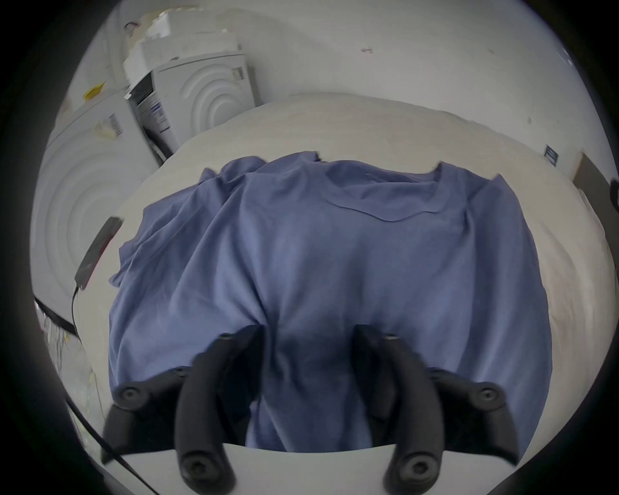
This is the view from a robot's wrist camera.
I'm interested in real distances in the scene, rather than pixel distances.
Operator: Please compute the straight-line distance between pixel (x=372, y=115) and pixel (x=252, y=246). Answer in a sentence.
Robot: Pixel (x=252, y=246) lies at a distance from pixel (x=372, y=115) of about 19.2 in.
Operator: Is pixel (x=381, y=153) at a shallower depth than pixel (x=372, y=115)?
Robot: Yes
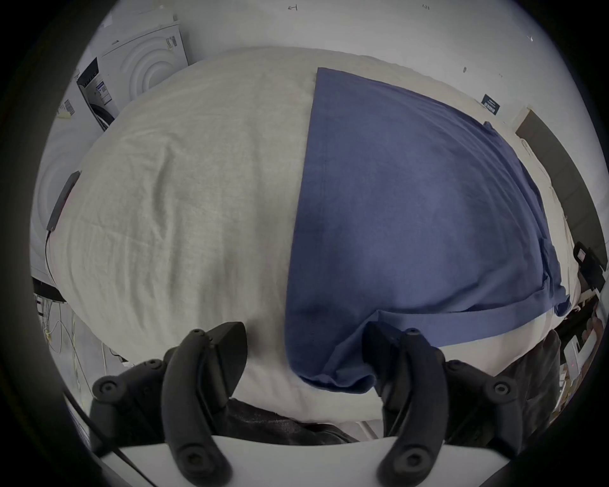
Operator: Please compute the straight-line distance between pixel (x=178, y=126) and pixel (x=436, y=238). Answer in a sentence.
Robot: Pixel (x=436, y=238) lies at a distance from pixel (x=178, y=126) of about 13.9 in.
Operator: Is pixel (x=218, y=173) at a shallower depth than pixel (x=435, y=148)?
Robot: Yes
